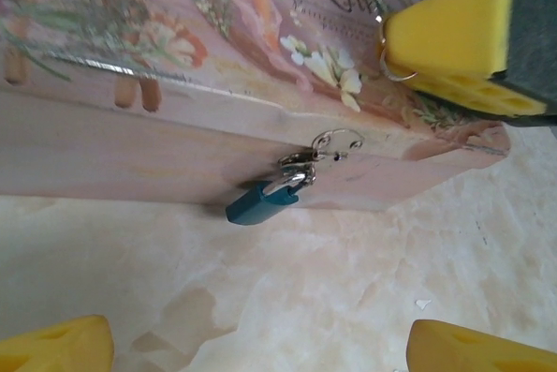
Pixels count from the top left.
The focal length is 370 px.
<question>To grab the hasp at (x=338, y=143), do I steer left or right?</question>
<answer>Right, no doubt.</answer>
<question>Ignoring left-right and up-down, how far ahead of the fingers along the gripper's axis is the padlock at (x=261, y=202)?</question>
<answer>That'd be 7.4 cm.</answer>
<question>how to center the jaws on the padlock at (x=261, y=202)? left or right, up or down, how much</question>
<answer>That's 0.1 cm right and 0.2 cm up.</answer>
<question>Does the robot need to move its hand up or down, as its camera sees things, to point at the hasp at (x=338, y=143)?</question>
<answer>Up from the camera's view.</answer>
